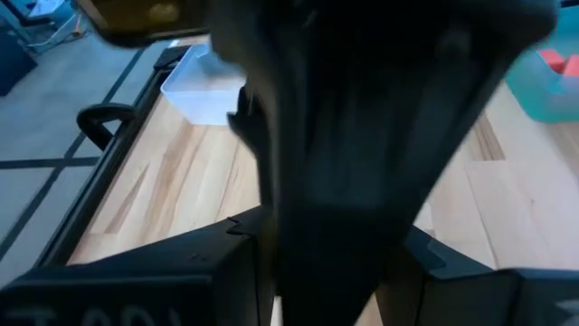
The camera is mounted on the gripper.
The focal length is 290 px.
Estimate the camera's range to the spot at <32, 263>. 1391 mm
Any idea how far the spot at <479, 122> is from the spot at <447, 119>? 352 mm
How much distance lies between the spot at <32, 263> and the spot at <78, 171>, point to point? 558 mm
Range to the spot at <447, 119>? 56 mm
For this image, determine the depth of the spot at <78, 171>. 1743 mm
Estimate the camera's range to the spot at <479, 122>. 347 mm
